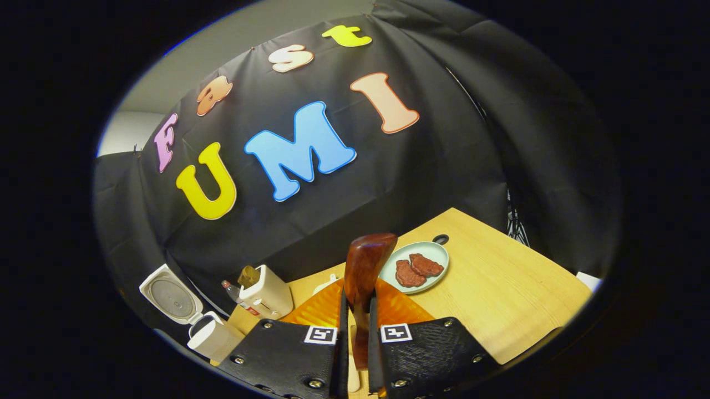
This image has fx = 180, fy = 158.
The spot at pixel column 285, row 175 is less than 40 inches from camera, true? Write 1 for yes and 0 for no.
1
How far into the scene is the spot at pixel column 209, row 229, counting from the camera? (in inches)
24.6
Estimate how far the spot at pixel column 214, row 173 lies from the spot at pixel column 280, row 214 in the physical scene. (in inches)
14.8
